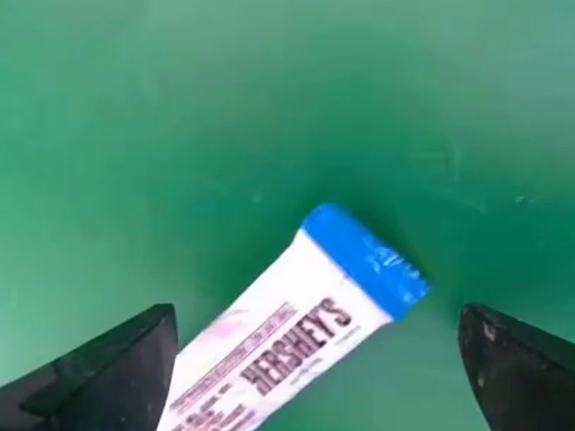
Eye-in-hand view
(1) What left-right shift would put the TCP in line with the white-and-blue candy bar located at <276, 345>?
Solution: 1.1 centimetres left
